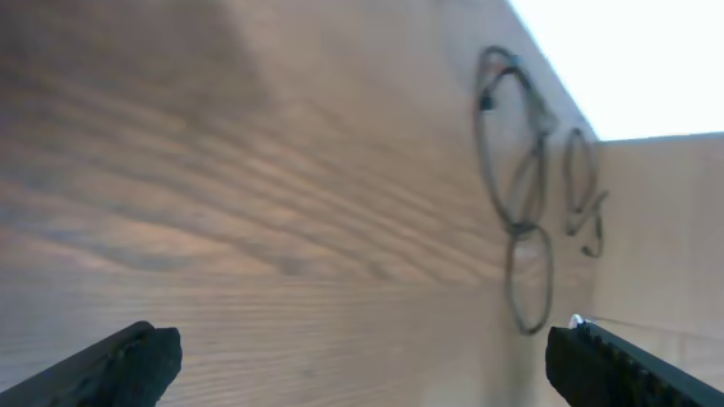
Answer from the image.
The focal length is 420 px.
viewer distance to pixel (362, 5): 29.3cm
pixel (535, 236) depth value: 61.0cm
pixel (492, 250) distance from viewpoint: 48.2cm
